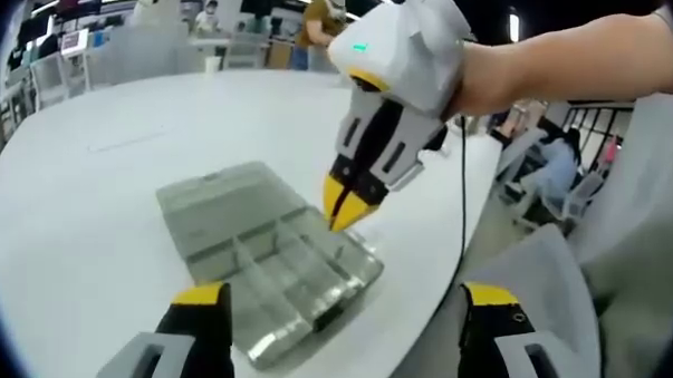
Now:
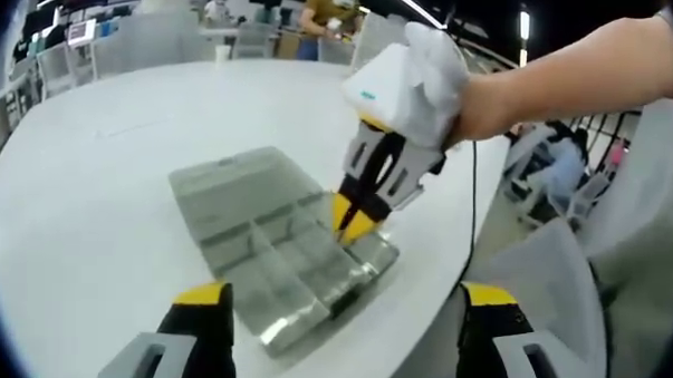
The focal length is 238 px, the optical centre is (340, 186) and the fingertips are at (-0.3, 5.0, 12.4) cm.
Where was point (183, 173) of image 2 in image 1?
[171, 188]
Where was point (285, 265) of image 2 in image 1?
[269, 281]
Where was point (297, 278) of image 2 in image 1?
[282, 293]
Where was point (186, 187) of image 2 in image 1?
[174, 203]
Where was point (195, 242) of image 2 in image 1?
[182, 258]
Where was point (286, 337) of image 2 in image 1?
[274, 350]
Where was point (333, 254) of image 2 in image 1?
[317, 269]
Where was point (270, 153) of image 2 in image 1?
[256, 168]
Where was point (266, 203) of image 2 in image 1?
[250, 219]
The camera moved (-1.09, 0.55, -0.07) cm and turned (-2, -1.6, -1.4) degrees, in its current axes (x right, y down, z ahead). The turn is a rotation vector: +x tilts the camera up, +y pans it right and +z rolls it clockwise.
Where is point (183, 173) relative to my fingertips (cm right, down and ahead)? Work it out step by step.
Match in image 1: (171, 188)
Lens distortion: too large to triangulate
Depth by eye ≈ 24.8 cm
Right of the camera ≈ -19.5 cm
Down from the camera ≈ -1.6 cm
From the fingertips = (right, down, depth) - fingertips = (-19.5, -1.6, 24.8) - (-0.3, 5.0, 12.4) = (-19.2, -6.6, 12.4) cm
Is that point where the fingertips would close? no
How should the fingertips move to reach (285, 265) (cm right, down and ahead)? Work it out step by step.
Match in image 1: (269, 281)
Lens distortion: too large to triangulate
Depth by eye ≈ 18.8 cm
Right of the camera ≈ -4.7 cm
Down from the camera ≈ 6.7 cm
From the fingertips = (right, down, depth) - fingertips = (-4.7, 6.7, 18.8) - (-0.3, 5.0, 12.4) = (-4.4, 1.7, 6.4) cm
Is that point where the fingertips would close? no
